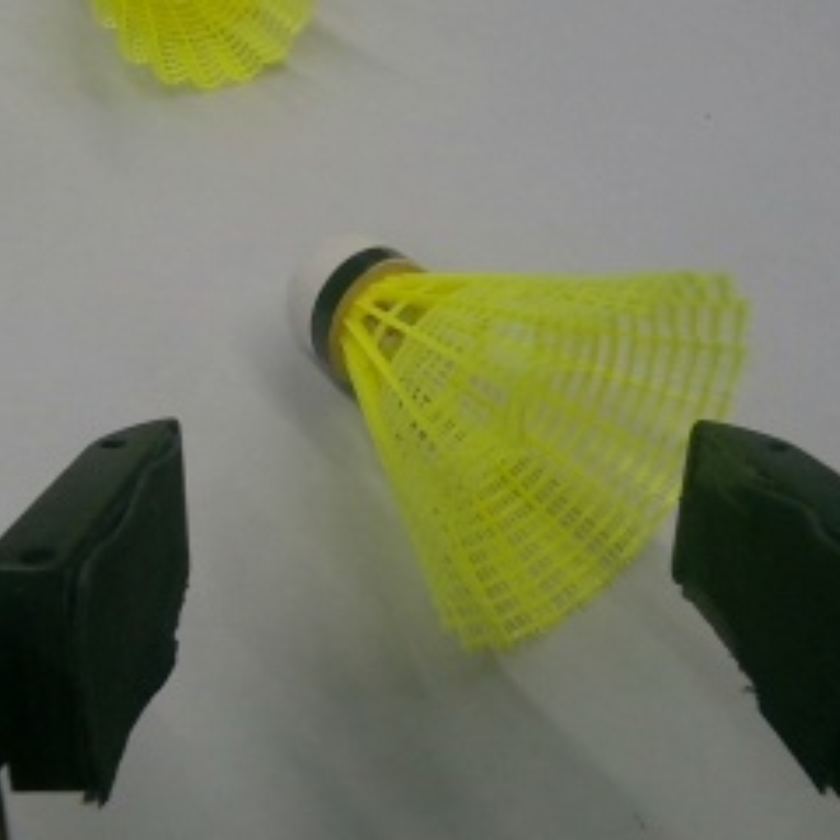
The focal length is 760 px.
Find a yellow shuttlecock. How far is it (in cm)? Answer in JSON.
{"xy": [512, 456], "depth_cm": 14.4}
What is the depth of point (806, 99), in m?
0.24
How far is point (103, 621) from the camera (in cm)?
6.9
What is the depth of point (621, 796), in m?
0.12
